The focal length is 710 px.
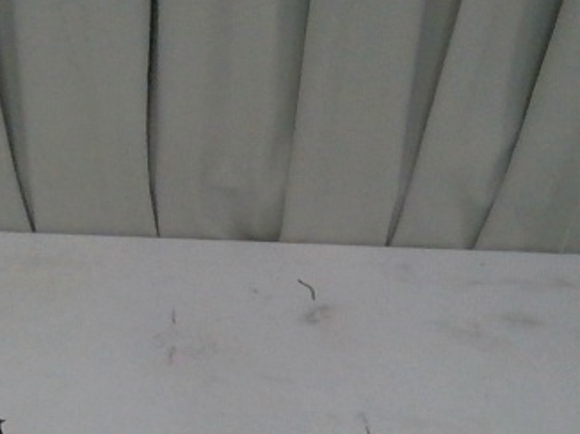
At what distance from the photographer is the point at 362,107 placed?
2.045 feet

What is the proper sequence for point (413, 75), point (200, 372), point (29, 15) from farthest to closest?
point (413, 75)
point (29, 15)
point (200, 372)

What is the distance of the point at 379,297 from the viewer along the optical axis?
63.0cm

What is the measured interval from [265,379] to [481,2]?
339 millimetres

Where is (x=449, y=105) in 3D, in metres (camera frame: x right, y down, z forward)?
(0.134, -0.093, 0.630)

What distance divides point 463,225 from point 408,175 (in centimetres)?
8.2

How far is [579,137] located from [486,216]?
110 mm

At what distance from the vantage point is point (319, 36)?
0.586 metres

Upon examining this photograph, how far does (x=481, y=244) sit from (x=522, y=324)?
12.9 cm

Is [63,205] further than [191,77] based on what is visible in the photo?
Yes

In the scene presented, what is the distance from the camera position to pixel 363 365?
21.28 inches

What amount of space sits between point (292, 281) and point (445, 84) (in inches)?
8.33

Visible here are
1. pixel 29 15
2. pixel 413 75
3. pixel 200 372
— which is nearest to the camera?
pixel 200 372

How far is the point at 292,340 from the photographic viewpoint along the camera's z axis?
560mm

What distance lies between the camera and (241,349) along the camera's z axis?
544mm

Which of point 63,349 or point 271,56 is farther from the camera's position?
point 271,56

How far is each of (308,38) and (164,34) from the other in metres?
0.116

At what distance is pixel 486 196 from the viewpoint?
69.4 centimetres

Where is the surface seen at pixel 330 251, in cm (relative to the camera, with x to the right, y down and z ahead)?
(3.8, 3.5, 70.1)

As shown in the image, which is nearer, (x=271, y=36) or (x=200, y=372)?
(x=200, y=372)

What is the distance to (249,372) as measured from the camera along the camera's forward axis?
1.707 ft

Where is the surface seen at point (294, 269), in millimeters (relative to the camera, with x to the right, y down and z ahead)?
(3, 49, 662)

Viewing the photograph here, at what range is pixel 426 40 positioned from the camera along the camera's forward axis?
60.7 cm
